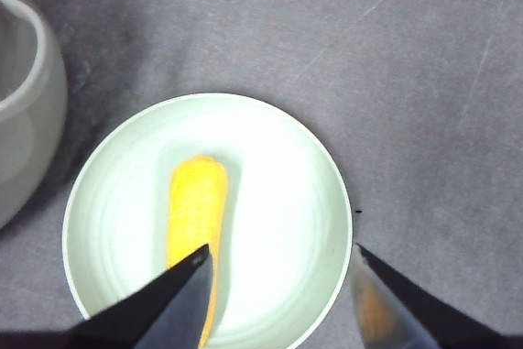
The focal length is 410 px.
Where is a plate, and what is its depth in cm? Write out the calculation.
Location: (295, 184)
Edges: (90, 156), (333, 304)
Span in the image = sqrt((333 - 90)^2 + (304 - 156)^2) = 285 px
Actual span: about 20.4 cm
Distance from the camera = focal length * actual span / span in the image = 410 * 20.4 / 285 = 29.3 cm
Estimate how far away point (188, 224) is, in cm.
27.9
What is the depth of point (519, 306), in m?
0.317
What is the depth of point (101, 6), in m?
0.362
